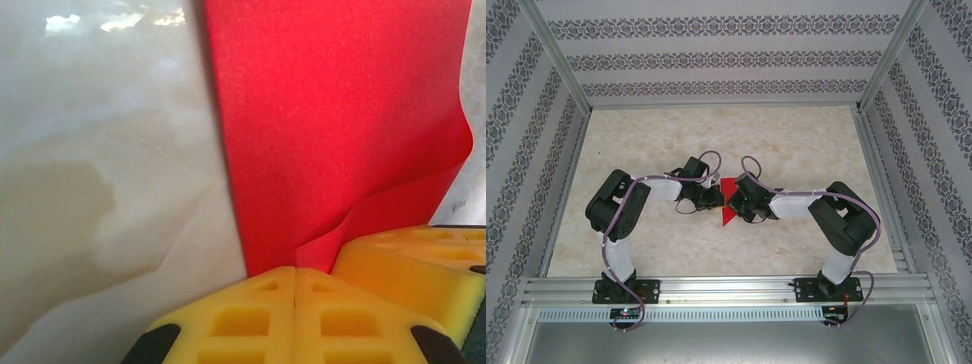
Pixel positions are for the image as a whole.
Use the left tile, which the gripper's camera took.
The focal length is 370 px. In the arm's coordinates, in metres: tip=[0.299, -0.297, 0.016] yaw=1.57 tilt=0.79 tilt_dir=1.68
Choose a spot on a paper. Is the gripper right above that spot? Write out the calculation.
Paper: pixel (336, 90)
Spot straight below the gripper: (289, 280)
Offset right in the picture ≈ 0.014 m
Offset up in the picture ≈ 0.048 m
Picture right, in the arm's axes = (cos(yaw), sin(yaw)) = (cos(1.57), sin(1.57)) = (0.001, 1.000)
Picture up, in the arm's axes = (-sin(yaw), cos(yaw)) = (-1.000, 0.001)
Move = offset right × picture right + offset up × picture up = 0.014 × (0.001, 1.000) + 0.048 × (-1.000, 0.001) = (-0.048, 0.014) m
New position = tip + move = (0.299, -0.297) + (-0.048, 0.014) = (0.251, -0.283) m
Length of the move = √((-0.048)² + 0.014²) = 0.050 m
Lined up (within 0.02 m)? 0.050 ≥ 0.02, so no
